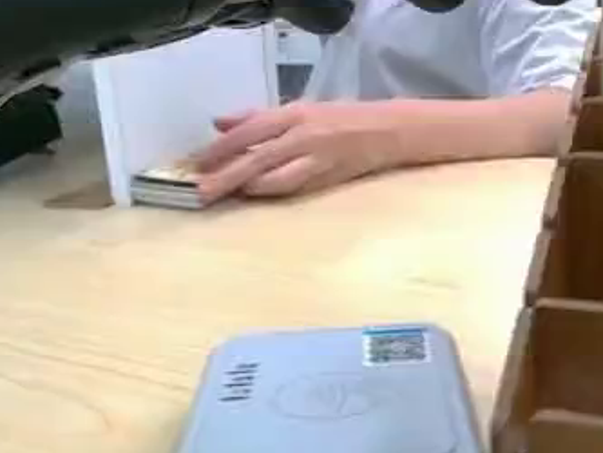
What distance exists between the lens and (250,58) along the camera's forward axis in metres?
0.66

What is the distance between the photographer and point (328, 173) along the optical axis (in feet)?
1.81

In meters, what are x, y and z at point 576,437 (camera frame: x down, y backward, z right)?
(0.039, -0.139, 0.051)

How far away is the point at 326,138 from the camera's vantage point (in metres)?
0.55

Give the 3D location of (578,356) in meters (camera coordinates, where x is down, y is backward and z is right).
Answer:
(0.028, -0.161, 0.059)

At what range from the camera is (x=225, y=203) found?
0.54m

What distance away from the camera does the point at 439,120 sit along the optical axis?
58.9 cm

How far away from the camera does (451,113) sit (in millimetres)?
596

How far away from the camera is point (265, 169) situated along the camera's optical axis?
1.725ft

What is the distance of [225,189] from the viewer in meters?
0.52

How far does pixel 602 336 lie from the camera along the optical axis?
0.16 m

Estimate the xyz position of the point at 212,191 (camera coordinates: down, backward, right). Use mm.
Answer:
(-23, -519, -54)
